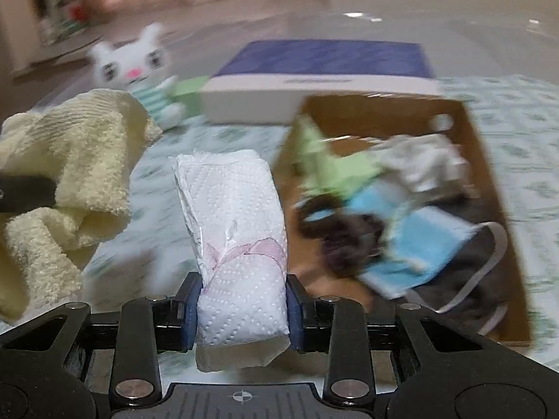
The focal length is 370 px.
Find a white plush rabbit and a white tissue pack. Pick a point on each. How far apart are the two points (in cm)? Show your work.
White plush rabbit: at (139, 71), depth ≈ 53.1 cm
White tissue pack: at (237, 248), depth ≈ 14.5 cm
Gap across the image ≈ 26.2 cm
Depth gap = 53.1 − 14.5 = 38.6 cm
Distance = √(gap across the image² + depth gap²) = √(26.2² + 38.6²) = 46.7 cm
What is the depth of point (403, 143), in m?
0.370
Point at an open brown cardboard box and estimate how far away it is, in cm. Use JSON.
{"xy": [477, 159], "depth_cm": 33.8}
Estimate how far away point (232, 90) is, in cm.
53.4
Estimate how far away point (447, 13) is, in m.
1.064
